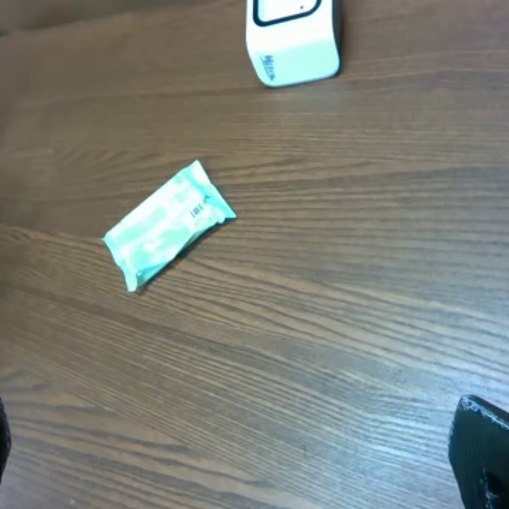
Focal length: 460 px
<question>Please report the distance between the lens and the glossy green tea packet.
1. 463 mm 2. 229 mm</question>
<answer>1. 463 mm</answer>
